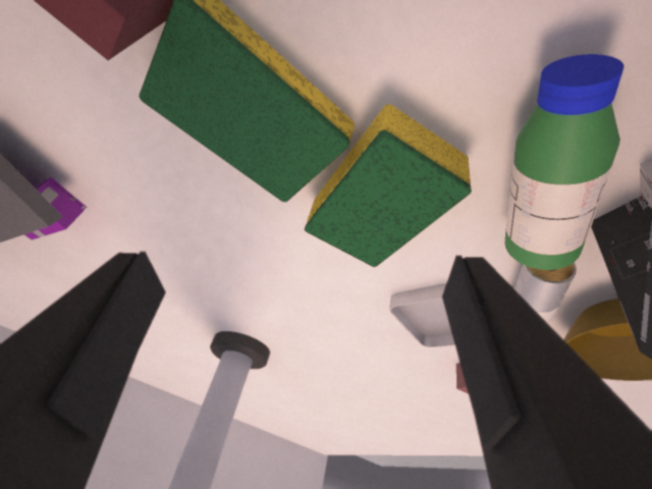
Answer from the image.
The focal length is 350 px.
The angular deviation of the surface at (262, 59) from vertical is 1 degree.
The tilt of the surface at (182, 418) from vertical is 0 degrees.
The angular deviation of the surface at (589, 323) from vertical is 29 degrees.
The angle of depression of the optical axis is 39 degrees.
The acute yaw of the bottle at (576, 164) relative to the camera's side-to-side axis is 73 degrees.
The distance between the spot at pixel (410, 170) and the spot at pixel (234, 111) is 106 mm.
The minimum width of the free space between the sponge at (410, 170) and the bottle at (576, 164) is 22 mm.
